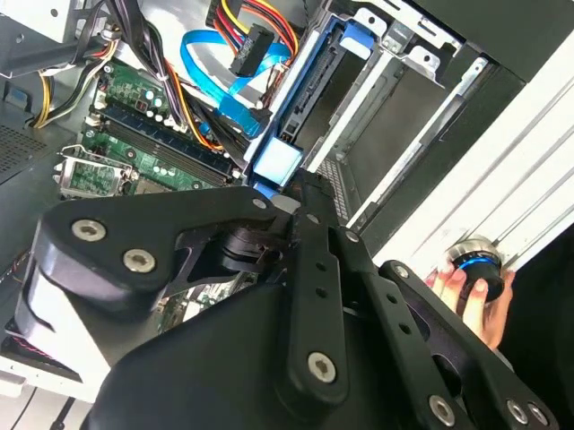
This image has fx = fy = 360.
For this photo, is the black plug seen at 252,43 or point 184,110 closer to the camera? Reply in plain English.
In this photo, of the black plug seen at 252,43 and point 184,110, the one closer to the camera is the black plug seen at 252,43.
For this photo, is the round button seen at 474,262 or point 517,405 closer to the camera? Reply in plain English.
In this photo, of the round button seen at 474,262 and point 517,405, the one closer to the camera is point 517,405.
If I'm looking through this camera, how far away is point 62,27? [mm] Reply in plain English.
The camera sees point 62,27 at a depth of 181 millimeters.
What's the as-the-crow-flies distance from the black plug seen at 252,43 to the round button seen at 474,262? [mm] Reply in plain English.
As the crow flies, the black plug seen at 252,43 to the round button seen at 474,262 is 380 millimeters.
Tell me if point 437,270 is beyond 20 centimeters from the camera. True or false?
true
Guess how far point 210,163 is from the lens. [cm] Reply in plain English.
Relative to the camera, point 210,163 sits at a depth of 35.3 centimeters.
